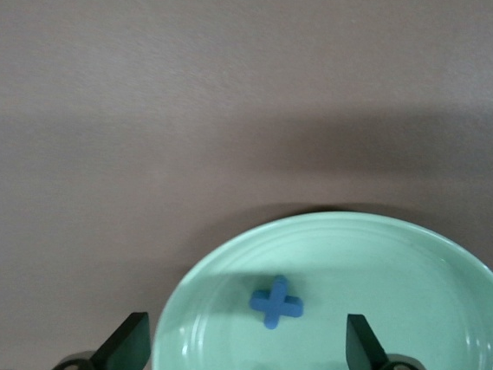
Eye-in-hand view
1. What left-right and up-down translation of the end effector aligns it with the green plate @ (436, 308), leaving depth alone? No need to be exact. Spell it out.
Right one hundred three millimetres / up three millimetres.
2. What is the depth value of the green plate? No need to be exact. Spell it out.
One hundred eighty-five millimetres.
